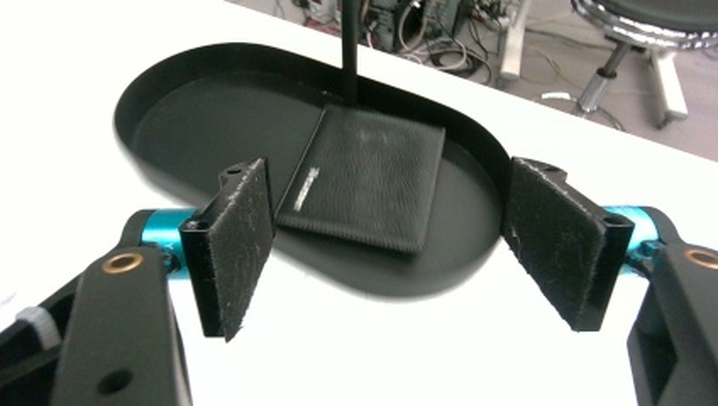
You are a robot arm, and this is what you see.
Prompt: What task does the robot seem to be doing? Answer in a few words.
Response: Picking up or placing an item

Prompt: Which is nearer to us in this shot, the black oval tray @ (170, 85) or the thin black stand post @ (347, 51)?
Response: The thin black stand post

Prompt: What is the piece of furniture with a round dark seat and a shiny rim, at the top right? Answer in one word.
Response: Stool

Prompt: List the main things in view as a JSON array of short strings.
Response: ["gripper jaws", "oval tray", "wallet", "thin post", "white table", "cables", "stool"]

